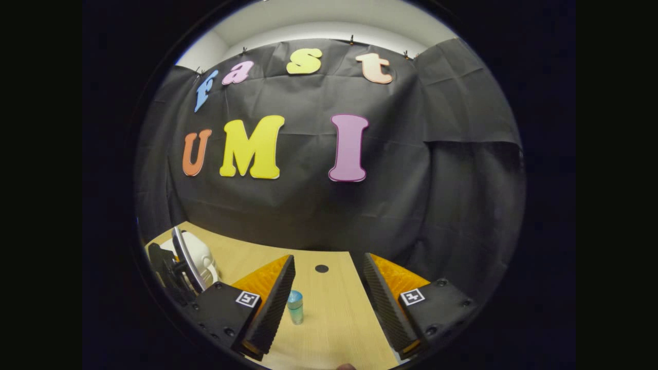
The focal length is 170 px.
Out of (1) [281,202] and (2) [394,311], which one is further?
(1) [281,202]

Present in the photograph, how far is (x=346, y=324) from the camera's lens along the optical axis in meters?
0.354

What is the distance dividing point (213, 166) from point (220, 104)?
1.313 ft

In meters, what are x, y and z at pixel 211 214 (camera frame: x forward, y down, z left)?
(0.748, 0.084, 0.618)

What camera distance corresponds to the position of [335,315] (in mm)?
392

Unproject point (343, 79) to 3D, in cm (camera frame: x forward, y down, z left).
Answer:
(62.6, -67.0, -8.1)

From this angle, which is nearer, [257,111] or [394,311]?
[394,311]

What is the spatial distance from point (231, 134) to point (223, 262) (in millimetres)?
666

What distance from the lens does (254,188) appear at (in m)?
0.725

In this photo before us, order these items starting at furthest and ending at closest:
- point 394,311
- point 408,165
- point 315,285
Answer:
point 408,165, point 315,285, point 394,311

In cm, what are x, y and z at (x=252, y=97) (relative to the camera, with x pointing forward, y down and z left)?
(64.0, -59.0, 37.4)

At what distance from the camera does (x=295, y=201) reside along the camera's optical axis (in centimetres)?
73.6

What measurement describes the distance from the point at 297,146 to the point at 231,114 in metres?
0.421

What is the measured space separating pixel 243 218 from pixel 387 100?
961 millimetres

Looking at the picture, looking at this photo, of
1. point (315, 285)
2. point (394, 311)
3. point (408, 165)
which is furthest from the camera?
point (408, 165)

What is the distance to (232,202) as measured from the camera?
736 mm

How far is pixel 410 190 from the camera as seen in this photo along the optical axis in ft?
2.464

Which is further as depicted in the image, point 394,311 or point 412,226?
point 412,226

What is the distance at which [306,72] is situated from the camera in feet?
1.987

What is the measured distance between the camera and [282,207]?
29.08 inches

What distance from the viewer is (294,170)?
0.712 metres

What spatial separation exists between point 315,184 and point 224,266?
557mm

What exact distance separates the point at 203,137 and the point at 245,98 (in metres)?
0.323
